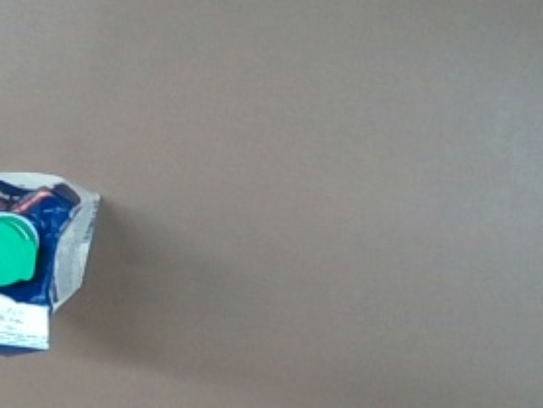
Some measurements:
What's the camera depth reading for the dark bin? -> Not in frame.
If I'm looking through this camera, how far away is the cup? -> Not found.
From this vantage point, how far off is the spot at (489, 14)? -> 57.7 centimetres.
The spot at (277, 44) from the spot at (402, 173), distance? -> 13.0 centimetres.
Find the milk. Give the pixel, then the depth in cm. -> (2, 259), 35.0 centimetres
